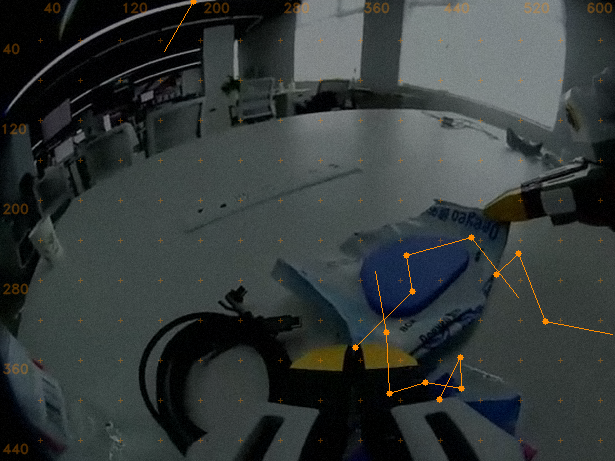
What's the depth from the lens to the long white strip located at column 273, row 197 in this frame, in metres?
0.320 meters
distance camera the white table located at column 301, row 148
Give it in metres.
0.497 meters
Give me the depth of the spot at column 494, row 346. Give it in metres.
0.122 meters
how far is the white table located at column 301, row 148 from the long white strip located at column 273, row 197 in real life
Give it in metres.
0.224 meters
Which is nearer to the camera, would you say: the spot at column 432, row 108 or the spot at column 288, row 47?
The spot at column 432, row 108
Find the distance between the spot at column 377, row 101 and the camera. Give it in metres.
2.183 meters
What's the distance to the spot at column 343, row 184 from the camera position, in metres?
0.342 meters
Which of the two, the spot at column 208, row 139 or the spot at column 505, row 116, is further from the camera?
The spot at column 505, row 116
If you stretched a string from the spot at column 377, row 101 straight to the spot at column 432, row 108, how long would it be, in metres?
0.584 meters
